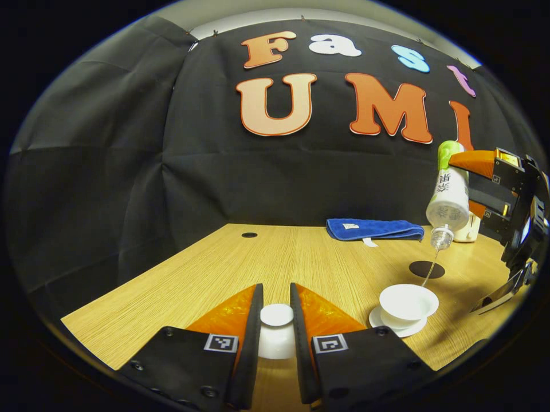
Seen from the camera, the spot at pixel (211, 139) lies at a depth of 24.5 in.
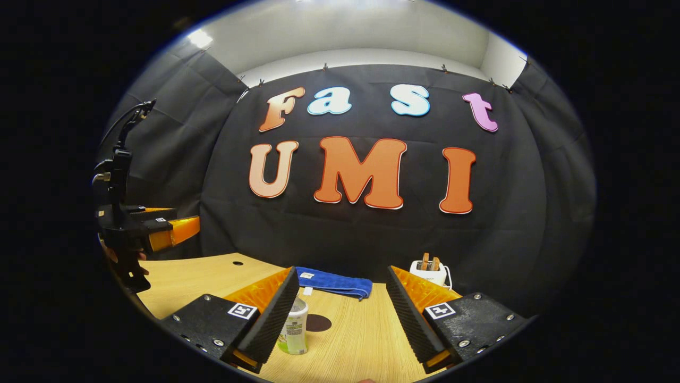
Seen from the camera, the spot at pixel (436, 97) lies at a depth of 21.8 in.
